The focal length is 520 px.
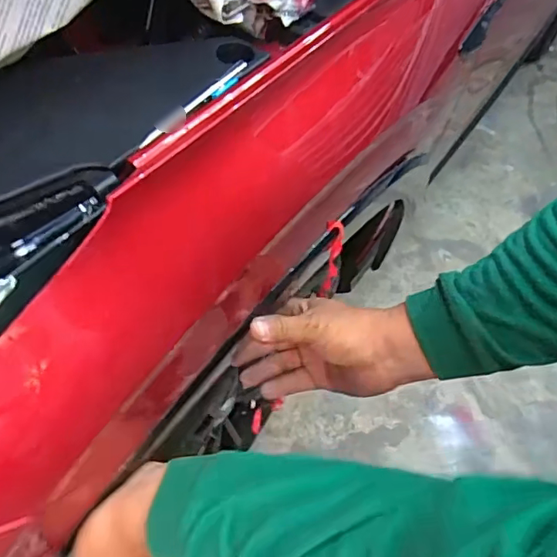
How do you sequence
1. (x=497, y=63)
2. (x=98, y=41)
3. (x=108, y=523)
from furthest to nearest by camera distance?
(x=497, y=63) > (x=98, y=41) > (x=108, y=523)

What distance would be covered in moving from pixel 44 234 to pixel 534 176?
7.187 ft

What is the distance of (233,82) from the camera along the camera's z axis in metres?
0.389

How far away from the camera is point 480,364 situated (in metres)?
0.472

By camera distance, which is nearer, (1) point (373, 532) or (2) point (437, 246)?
(1) point (373, 532)

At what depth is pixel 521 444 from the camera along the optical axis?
4.637ft

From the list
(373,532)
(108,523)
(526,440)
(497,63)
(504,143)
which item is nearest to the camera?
(373,532)

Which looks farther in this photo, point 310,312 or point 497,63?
point 497,63

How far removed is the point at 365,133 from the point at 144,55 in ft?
0.965

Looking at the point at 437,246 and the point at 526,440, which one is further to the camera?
the point at 437,246

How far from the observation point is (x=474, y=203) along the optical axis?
2017 millimetres

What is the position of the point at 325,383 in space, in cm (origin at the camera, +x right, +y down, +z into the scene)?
(4.4, 10.0, 54.1)

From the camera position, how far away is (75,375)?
445 mm

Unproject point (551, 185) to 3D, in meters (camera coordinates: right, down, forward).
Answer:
(1.042, -0.374, 2.105)

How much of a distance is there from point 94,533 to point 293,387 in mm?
219

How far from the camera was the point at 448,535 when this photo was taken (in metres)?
0.265

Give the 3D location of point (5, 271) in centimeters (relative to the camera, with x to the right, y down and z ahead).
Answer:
(-16.3, -0.4, 29.2)

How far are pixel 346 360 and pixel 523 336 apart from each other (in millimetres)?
141

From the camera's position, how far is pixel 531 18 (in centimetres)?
176.9

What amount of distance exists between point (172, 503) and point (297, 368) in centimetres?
19.9

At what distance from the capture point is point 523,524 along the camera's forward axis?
0.830ft

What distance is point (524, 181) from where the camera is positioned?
6.883 feet

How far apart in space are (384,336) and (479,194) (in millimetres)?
1749
